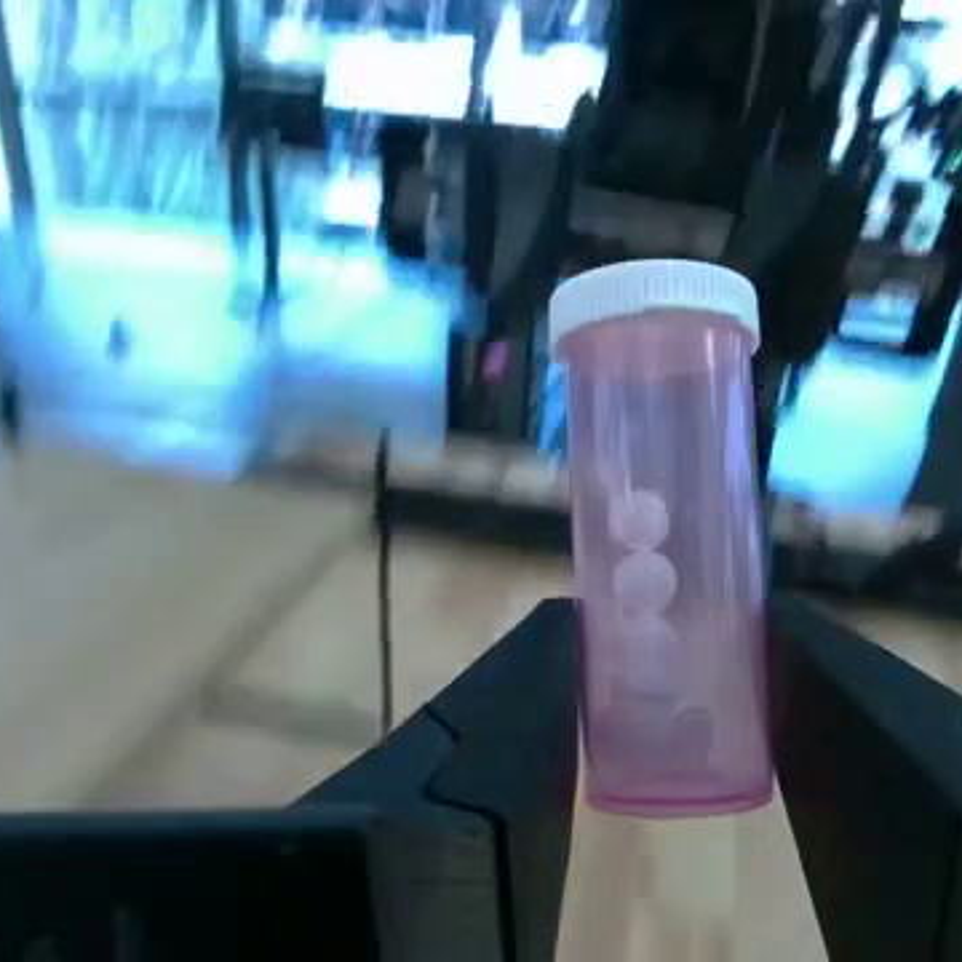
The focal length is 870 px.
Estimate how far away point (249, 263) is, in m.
4.142
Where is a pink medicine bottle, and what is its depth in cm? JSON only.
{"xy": [653, 319], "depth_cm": 9.9}
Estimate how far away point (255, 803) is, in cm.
42.7
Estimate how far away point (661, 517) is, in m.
0.098
